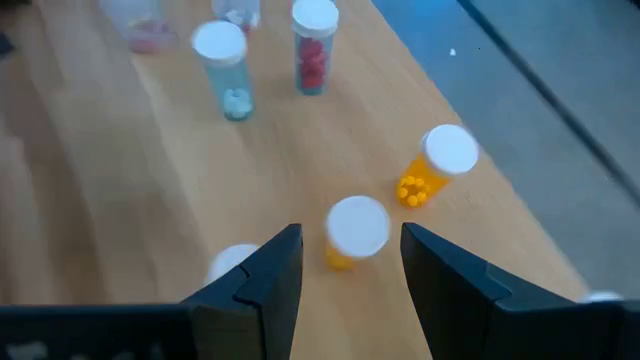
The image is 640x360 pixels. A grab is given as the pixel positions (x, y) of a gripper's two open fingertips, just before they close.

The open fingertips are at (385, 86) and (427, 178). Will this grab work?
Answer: No

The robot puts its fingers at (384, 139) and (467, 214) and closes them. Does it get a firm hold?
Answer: Yes

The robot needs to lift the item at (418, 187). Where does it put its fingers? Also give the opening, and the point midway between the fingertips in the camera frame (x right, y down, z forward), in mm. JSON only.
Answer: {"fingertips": [[394, 144], [461, 203]], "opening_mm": 49, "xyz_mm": [56, -4, 180]}

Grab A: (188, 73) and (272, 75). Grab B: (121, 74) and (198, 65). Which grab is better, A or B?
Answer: A

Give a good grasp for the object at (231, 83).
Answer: [[188, 87], [268, 71]]

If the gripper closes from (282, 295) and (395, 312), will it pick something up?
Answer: No

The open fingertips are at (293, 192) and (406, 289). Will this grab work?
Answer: Yes

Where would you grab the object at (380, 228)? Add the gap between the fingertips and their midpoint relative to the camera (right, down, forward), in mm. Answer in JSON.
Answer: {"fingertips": [[309, 210], [387, 269]], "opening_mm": 48, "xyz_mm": [11, 30, 162]}

